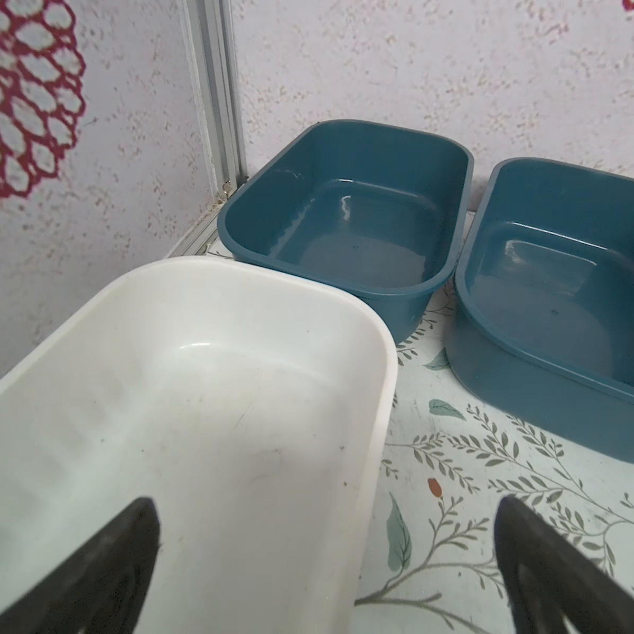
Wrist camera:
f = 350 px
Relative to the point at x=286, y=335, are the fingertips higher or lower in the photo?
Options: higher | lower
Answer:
lower
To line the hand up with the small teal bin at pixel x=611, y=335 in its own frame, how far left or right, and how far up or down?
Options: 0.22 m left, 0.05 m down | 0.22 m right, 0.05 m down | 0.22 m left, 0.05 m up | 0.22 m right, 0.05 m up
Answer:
0.22 m right, 0.05 m down
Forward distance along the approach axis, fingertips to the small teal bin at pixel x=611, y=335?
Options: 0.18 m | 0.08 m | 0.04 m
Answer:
0.18 m
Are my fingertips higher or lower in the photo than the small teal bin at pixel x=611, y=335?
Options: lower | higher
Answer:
lower
